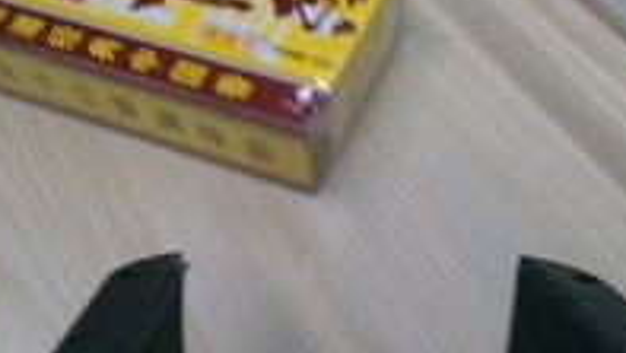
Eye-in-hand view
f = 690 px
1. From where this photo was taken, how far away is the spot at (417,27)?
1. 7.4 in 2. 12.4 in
1
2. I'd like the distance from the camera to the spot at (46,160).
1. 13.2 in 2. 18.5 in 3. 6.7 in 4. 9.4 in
3
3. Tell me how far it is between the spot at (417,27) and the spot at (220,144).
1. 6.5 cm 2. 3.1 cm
1
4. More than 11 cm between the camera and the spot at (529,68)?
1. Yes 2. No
1
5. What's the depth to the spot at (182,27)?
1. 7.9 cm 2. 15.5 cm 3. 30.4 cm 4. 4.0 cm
2
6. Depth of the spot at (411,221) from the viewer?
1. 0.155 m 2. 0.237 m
1
